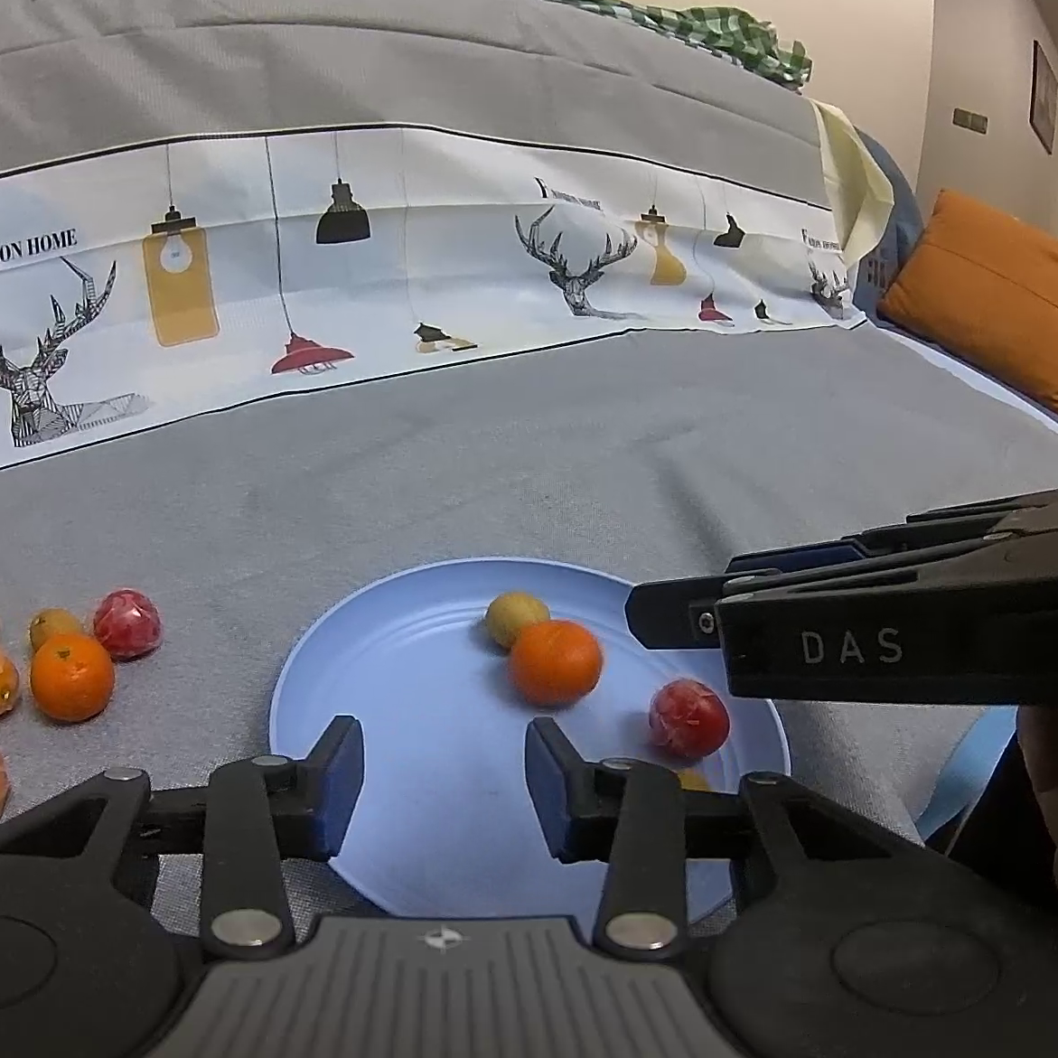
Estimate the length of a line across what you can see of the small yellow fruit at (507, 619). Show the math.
Real span ≈ 2.7 cm
Edges: (489, 635), (536, 597)
Span in pixels = sqrt((536 - 489)^2 + (635 - 597)^2) = 60 px
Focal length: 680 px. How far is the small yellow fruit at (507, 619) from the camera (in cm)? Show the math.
Distance from the camera = focal length * real span / span in pixels = 680 * 2.7 / 60 = 30.6 cm
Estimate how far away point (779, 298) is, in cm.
96.9
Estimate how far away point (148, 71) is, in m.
0.441
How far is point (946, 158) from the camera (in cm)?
133.1
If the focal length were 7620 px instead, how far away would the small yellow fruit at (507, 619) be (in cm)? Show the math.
Distance from the camera = focal length * real span / span in pixels = 7620 * 2.7 / 60 = 342.9 cm
